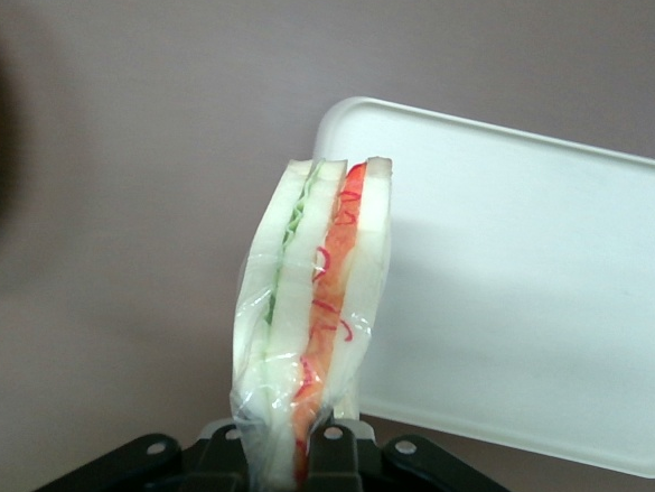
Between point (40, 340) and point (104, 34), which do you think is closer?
point (104, 34)

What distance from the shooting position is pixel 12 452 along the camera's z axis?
0.435m

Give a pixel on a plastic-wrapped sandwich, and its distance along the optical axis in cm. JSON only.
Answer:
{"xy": [309, 322], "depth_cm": 13.6}

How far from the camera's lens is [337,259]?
15.2cm

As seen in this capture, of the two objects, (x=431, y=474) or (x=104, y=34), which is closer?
(x=431, y=474)

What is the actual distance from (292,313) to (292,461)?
43 mm

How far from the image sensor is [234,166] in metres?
0.372

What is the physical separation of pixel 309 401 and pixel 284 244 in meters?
0.058

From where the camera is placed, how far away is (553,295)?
0.367 metres

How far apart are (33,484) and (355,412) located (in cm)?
47.7

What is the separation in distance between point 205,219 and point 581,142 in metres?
0.317

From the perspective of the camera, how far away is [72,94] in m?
0.370

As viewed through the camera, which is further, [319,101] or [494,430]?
[494,430]

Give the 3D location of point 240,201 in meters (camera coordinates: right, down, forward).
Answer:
(-0.075, -0.038, 0.376)

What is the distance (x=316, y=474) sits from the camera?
0.092 metres

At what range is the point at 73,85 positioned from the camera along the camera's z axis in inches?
14.52

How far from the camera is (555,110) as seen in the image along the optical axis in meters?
0.345

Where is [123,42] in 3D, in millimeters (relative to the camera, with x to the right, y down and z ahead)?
(-168, -167, 361)
